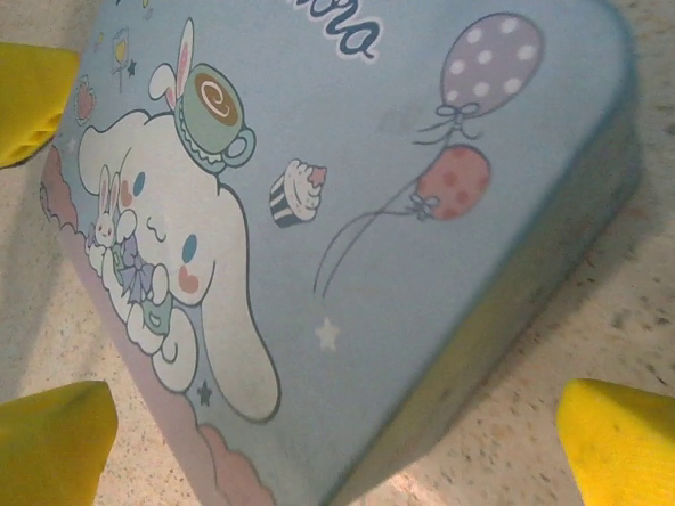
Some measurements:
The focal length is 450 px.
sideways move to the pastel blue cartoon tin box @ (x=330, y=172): left: 0.001 m
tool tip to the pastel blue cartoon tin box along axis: 0.018 m
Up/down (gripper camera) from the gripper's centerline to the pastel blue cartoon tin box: up
